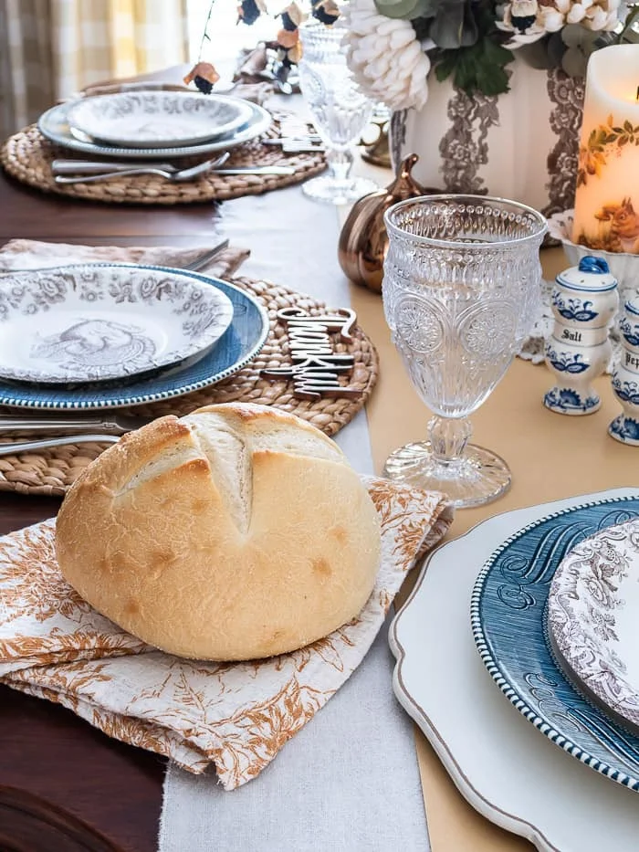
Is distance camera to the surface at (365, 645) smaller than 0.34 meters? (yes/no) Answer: No
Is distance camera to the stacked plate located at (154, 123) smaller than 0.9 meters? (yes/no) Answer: No
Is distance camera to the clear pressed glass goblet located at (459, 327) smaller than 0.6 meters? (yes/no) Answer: No
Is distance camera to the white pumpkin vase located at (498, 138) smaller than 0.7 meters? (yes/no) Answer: No
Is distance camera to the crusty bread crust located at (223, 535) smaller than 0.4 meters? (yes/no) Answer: No
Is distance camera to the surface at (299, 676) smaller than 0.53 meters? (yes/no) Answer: No
